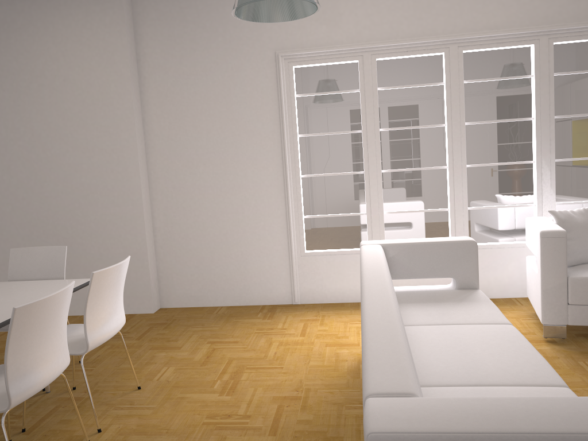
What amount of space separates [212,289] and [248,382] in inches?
77.6

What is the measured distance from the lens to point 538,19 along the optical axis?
4.63 metres

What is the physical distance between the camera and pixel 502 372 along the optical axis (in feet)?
7.08

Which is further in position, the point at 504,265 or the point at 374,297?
the point at 504,265

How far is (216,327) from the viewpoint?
4637 millimetres

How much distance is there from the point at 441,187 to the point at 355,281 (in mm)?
1250

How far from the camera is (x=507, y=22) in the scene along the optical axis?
4666mm

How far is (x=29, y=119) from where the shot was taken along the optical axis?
516cm

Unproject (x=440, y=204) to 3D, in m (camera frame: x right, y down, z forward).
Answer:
(1.43, -0.06, 4.97)

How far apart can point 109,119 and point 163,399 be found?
2944mm

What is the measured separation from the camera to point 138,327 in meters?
4.79

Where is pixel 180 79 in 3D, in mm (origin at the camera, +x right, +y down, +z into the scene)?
(-1143, -1306, 5104)

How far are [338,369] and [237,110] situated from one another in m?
2.73

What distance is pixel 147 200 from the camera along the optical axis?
523 cm

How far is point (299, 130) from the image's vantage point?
5059 millimetres

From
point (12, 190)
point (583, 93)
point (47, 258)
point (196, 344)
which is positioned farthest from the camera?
point (12, 190)

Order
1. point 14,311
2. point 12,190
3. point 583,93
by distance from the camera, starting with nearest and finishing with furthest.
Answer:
point 14,311
point 583,93
point 12,190

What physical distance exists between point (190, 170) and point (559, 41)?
3.70 meters

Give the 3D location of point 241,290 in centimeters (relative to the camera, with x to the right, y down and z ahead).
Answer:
(-54, 83, 527)

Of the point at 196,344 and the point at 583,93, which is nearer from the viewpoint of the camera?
the point at 196,344

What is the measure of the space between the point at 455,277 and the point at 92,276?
92.3 inches

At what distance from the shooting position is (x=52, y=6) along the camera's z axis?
500 cm

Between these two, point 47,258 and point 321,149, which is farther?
point 321,149
